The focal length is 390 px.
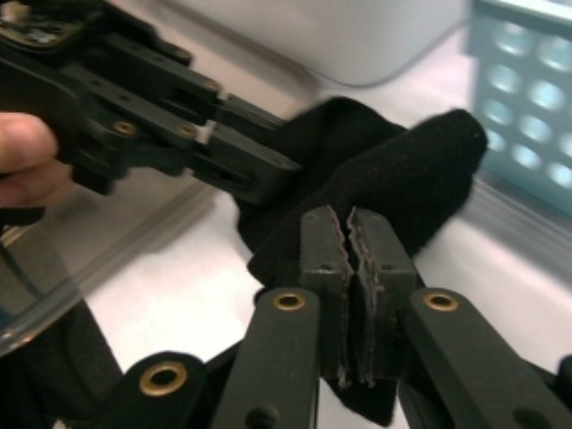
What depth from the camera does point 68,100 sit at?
12.6 centimetres

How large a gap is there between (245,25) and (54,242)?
17.9 centimetres

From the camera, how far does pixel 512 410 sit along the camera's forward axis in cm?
4.4

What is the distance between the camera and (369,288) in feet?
0.242

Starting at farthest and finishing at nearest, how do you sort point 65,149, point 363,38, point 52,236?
point 52,236
point 363,38
point 65,149

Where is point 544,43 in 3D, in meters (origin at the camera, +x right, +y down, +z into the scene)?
(0.077, -0.051, 0.110)

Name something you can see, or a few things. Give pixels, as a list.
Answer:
- sock [376, 170]

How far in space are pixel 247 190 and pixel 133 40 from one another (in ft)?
0.282

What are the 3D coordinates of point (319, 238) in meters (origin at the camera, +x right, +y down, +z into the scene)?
(0.008, 0.005, 0.088)

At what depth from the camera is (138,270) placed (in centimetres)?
19.1

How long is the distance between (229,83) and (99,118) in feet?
0.466

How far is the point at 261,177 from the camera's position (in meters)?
0.151

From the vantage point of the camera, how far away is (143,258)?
19.5cm

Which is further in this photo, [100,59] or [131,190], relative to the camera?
[131,190]

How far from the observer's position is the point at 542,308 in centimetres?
13.4

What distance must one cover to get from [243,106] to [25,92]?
0.260 ft

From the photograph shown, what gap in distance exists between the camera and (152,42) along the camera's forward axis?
17.7 centimetres

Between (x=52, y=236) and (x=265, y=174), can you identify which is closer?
(x=265, y=174)
